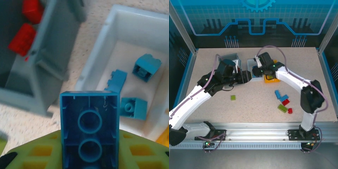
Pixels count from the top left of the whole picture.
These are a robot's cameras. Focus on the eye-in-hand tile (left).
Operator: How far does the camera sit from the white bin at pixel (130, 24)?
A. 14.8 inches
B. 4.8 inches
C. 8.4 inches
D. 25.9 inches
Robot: C. 8.4 inches
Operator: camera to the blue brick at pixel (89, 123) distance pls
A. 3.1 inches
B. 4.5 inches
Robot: A. 3.1 inches
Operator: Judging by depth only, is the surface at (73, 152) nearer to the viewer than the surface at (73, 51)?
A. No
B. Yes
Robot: B. Yes
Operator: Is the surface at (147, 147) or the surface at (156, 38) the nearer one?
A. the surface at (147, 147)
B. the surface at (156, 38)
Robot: A. the surface at (147, 147)
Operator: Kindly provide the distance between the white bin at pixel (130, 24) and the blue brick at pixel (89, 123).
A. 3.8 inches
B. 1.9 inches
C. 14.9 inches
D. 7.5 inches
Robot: D. 7.5 inches
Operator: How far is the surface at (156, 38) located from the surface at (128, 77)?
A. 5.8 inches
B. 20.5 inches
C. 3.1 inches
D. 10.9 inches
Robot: C. 3.1 inches
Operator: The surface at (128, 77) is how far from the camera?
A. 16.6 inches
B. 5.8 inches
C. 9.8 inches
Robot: C. 9.8 inches
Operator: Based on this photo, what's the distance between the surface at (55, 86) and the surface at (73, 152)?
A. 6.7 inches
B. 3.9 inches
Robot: A. 6.7 inches
